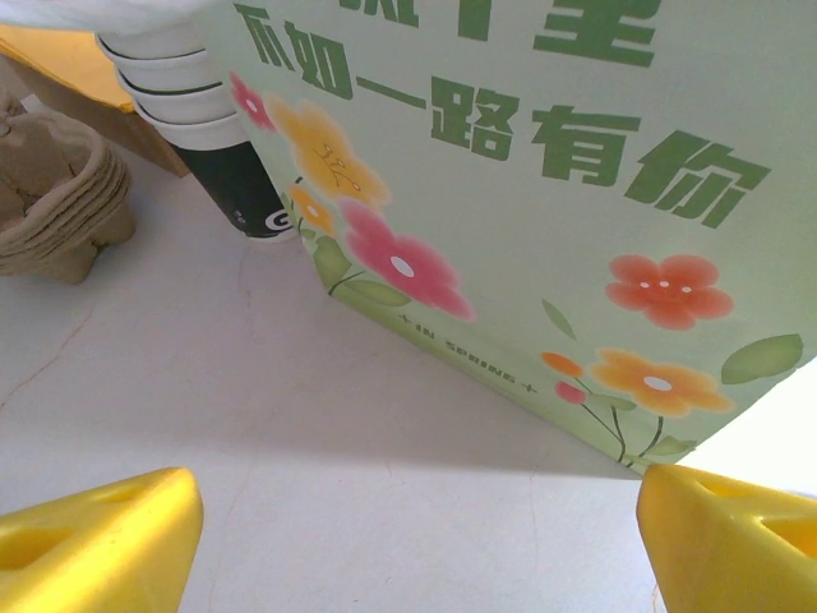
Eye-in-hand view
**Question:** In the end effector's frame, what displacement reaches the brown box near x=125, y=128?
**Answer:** The fingertips need to go 215 millimetres left, 31 millimetres up and 319 millimetres forward.

